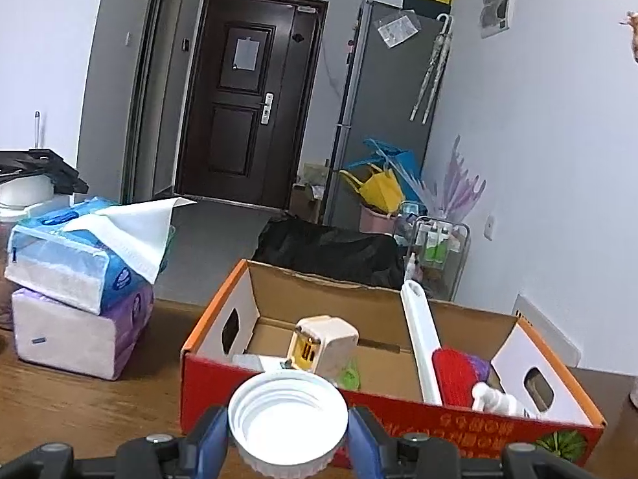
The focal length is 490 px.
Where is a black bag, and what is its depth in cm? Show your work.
Pixel: (290, 242)
Opposite edges: (258, 237), (403, 265)
Size in the image = √((403 - 258)² + (265 - 237)²) = 148 px
Physical size ≈ 47.5 cm
Distance from the camera = focal length × physical size / size in the image = 490 × 47.5 / 148 = 157.3 cm
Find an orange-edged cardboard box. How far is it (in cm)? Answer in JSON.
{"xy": [542, 388], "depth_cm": 42.6}
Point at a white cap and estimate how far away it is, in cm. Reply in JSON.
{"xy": [286, 417], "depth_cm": 14.8}
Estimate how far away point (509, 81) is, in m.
1.70
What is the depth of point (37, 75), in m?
2.22
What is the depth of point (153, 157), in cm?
373.4
